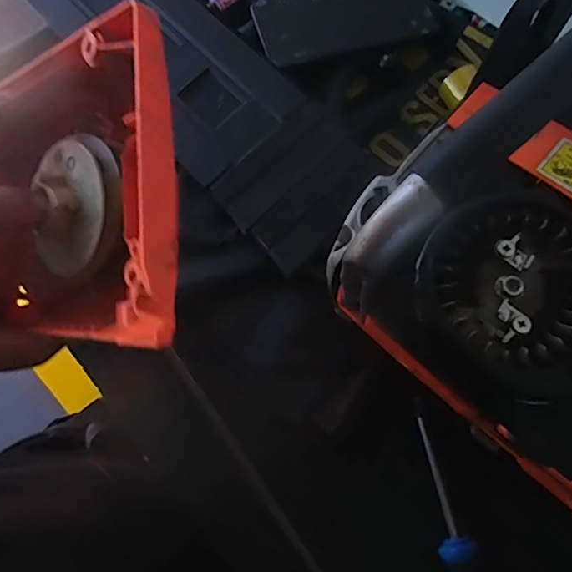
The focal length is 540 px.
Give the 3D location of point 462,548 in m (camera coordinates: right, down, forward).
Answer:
(0.124, 0.184, 0.385)

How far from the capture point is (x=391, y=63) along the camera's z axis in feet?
1.624

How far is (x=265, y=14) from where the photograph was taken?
490 millimetres

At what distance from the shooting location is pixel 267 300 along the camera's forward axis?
0.436 metres

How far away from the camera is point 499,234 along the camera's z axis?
0.312 meters

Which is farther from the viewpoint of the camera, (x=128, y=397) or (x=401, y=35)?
(x=401, y=35)

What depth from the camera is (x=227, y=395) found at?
429 millimetres

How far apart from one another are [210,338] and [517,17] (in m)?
0.315

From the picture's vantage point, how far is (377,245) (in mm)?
249

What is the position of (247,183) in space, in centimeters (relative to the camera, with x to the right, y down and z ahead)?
(-3.3, -8.7, 45.0)

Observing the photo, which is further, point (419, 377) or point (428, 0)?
point (428, 0)

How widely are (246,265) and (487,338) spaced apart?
0.204 m

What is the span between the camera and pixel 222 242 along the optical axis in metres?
0.442

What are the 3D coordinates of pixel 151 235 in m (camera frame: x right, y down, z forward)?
(-0.048, -0.018, 0.191)

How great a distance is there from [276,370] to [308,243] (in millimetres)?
105

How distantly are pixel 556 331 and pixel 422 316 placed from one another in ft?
0.247

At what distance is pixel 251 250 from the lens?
1.436 feet

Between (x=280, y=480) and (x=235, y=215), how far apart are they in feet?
0.694

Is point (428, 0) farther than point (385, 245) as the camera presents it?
Yes

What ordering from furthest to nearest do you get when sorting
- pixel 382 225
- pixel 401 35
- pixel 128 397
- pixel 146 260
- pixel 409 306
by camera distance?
pixel 401 35 > pixel 128 397 > pixel 409 306 > pixel 382 225 > pixel 146 260

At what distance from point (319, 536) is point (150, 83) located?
337 mm

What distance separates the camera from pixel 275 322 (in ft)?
1.426

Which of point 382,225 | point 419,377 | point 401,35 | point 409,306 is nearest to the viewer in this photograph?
point 382,225
